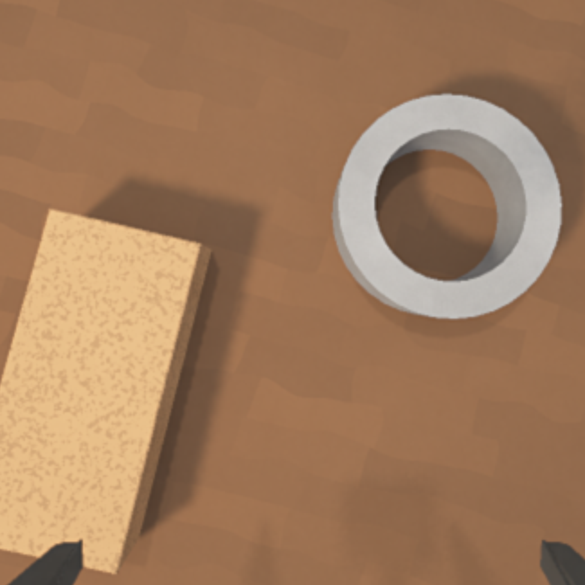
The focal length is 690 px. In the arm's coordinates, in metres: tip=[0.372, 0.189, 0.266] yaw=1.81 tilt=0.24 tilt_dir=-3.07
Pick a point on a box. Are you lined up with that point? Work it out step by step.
Box: pixel (87, 391)
Where the gripper would land: (297, 382)
Gap right in the picture ≈ -0.098 m
Gap up in the picture ≈ 0.002 m
Picture right, in the arm's axes = (cos(yaw), sin(yaw)) = (cos(1.81), sin(1.81)) = (-0.237, 0.972)
Picture up, in the arm's axes = (-sin(yaw), cos(yaw)) = (-0.972, -0.237)
Move = gap right × picture right + gap up × picture up = -0.098 × (-0.237, 0.972) + 0.002 × (-0.972, -0.237) = (0.021, -0.096) m
New position = tip + move = (0.372, 0.189) + (0.021, -0.096) = (0.393, 0.093) m
Length of the move = √(0.021² + (-0.096)²) = 0.098 m
Lined up (within 0.02 m)? 0.098 ≥ 0.02, so no
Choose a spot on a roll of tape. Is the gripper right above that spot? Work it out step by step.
Roll of tape: pixel (503, 171)
Where the gripper would land: (297, 382)
Gap right in the picture ≈ 0.107 m
Gap up in the picture ≈ 0.112 m
Picture right, in the arm's axes = (cos(yaw), sin(yaw)) = (cos(1.81), sin(1.81)) = (-0.237, 0.972)
Picture up, in the arm's axes = (-sin(yaw), cos(yaw)) = (-0.972, -0.237)
Move = gap right × picture right + gap up × picture up = 0.107 × (-0.237, 0.972) + 0.112 × (-0.972, -0.237) = (-0.134, 0.077) m
New position = tip + move = (0.372, 0.189) + (-0.134, 0.077) = (0.238, 0.266) m
Length of the move = √((-0.134)² + 0.077²) = 0.155 m
Lined up (within 0.02 m)? 0.155 ≥ 0.02, so no
